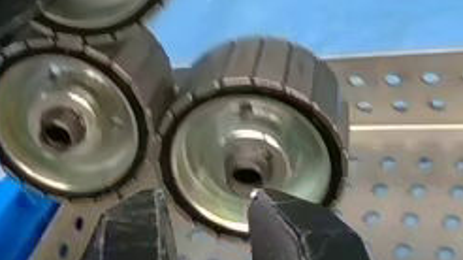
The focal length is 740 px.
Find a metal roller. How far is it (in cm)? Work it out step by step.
Pixel: (258, 113)
Endpoints: (162, 136), (345, 136)
Size in the image = 345 - 162 = 183 px
Real size ≈ 3.4 cm
Distance = focal length · real size / size in the image = 740 · 3.4 / 183 = 13.7 cm
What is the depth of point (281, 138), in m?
0.139
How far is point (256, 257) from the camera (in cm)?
9.5
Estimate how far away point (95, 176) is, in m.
0.152
